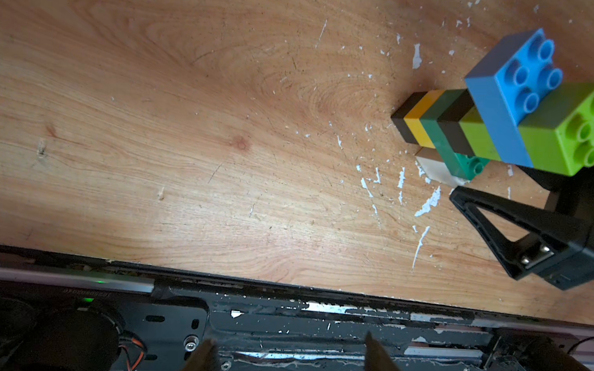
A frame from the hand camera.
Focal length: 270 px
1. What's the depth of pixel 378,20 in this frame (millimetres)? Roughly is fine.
234
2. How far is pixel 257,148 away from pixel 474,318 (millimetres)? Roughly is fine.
370
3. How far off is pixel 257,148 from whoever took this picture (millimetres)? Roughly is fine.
229
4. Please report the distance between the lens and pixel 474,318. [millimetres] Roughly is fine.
370
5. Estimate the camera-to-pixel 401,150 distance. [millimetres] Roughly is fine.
270
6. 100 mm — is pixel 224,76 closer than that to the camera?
No
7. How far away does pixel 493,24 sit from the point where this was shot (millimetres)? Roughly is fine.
266
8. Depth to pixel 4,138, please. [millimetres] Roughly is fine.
177
